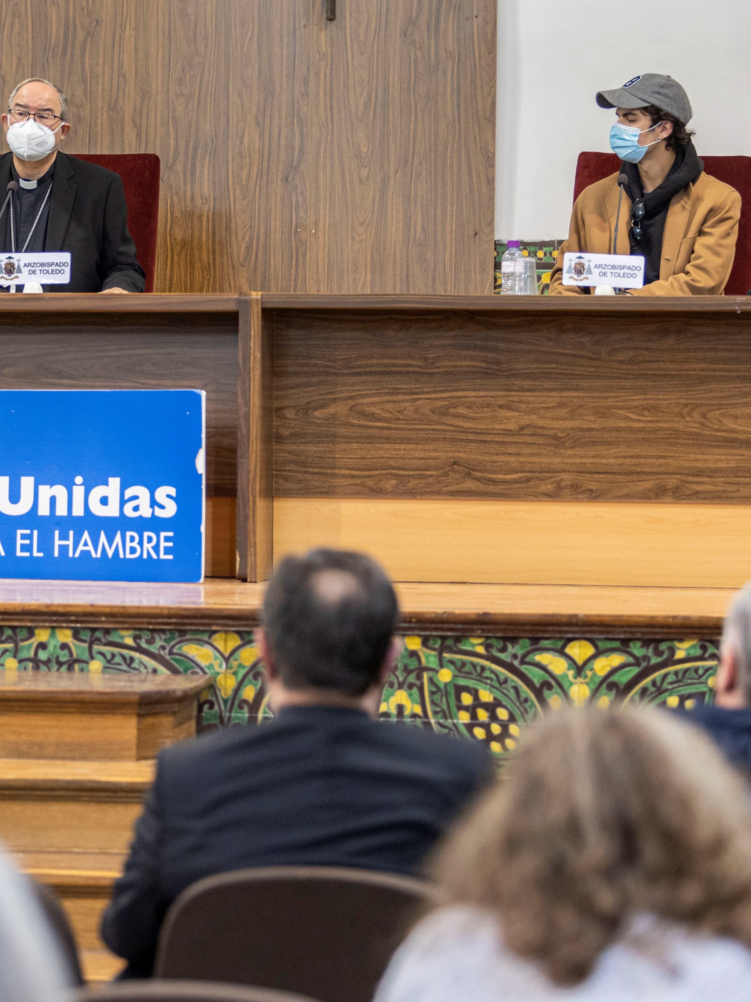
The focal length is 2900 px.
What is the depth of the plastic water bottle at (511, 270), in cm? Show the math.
Opposite edges: (514, 239), (506, 294)
Actual size ~ 14.0 cm
Apparent size = sqrt((514 - 506)**2 + (294 - 239)**2) = 56 px
Depth = focal length * actual size / apparent size = 2900 * 14.0 / 56 = 725.0 cm
